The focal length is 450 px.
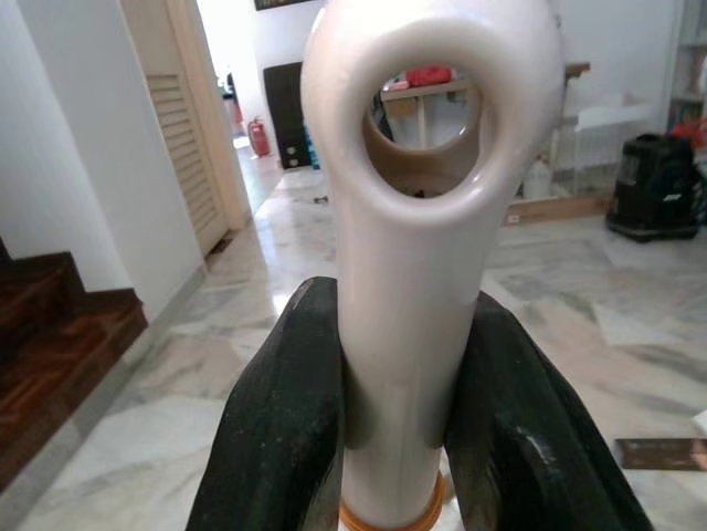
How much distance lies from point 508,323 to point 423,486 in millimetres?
37

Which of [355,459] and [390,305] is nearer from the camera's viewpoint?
[390,305]

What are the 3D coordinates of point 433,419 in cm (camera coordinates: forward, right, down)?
(7.5, 1.3, 2.6)

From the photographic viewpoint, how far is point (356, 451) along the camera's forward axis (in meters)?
0.08

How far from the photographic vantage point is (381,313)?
0.06m

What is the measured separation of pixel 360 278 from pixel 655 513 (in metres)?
1.07

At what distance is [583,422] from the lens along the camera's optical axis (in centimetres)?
6.7

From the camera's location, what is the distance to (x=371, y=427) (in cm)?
7.5

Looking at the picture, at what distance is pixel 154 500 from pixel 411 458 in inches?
43.60

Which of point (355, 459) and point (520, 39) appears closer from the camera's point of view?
point (520, 39)

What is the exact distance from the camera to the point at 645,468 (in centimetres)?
89.9

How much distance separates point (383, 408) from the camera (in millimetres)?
72

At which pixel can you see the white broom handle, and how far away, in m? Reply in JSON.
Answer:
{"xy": [414, 245], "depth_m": 0.057}

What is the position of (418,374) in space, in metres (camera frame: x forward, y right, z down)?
(0.067, 0.009, 0.017)

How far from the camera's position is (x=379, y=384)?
0.225 feet

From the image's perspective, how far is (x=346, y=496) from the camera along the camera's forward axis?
9.2 cm

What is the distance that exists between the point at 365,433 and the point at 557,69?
63 mm
